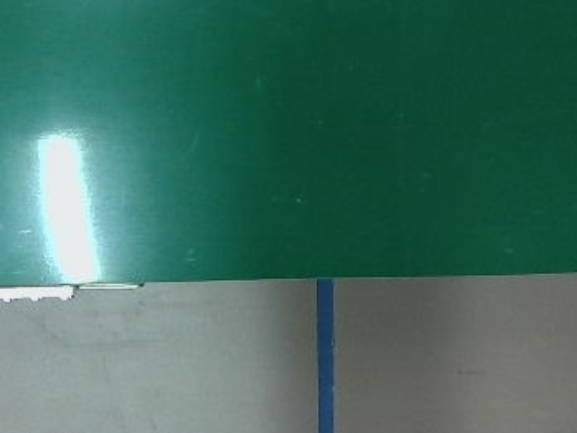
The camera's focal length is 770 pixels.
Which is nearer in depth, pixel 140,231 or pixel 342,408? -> pixel 140,231
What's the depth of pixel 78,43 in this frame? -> 36 centimeters
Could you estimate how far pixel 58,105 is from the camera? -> 36 centimeters
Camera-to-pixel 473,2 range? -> 37 centimeters
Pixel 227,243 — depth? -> 38 centimeters
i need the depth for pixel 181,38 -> 36 centimeters
